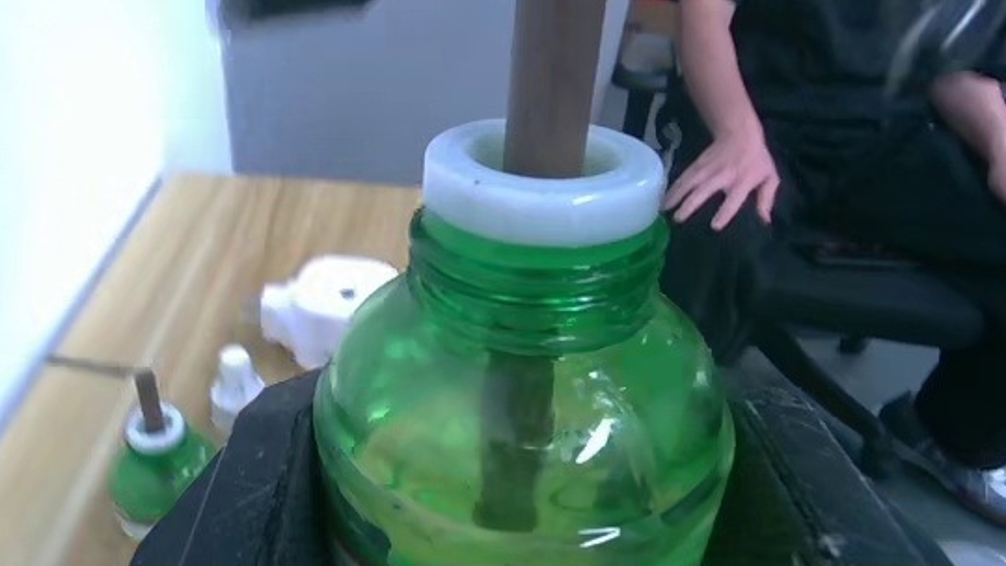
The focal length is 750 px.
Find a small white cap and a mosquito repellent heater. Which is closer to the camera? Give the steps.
Small white cap: at (233, 380), depth ~ 33.1 cm
Mosquito repellent heater: at (323, 300), depth ~ 37.1 cm
Compare the depths: 33.1 < 37.1
Answer: small white cap
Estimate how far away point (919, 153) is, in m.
0.926
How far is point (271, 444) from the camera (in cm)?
7.3
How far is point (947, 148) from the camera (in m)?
0.917
